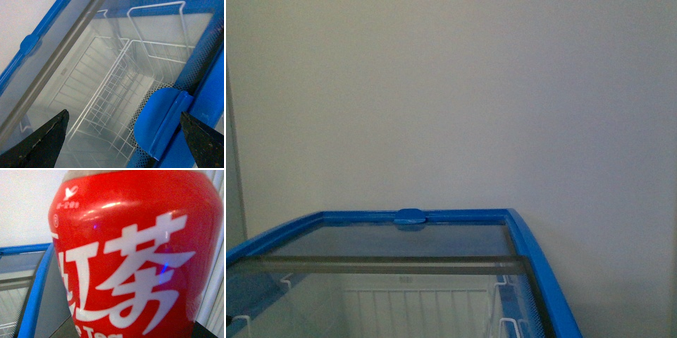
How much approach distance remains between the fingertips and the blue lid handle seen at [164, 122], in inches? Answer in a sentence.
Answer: Along where the gripper points, the separation between its tips and the blue lid handle seen at [164, 122] is 1.0 in.
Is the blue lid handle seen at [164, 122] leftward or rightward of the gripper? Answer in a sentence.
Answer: The lateral correction needed for the blue lid handle seen at [164, 122] is to the right.
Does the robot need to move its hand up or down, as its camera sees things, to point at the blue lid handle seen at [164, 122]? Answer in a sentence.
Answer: Going by the hand-eye camera, the hand must shift toward the blue lid handle seen at [164, 122] down.
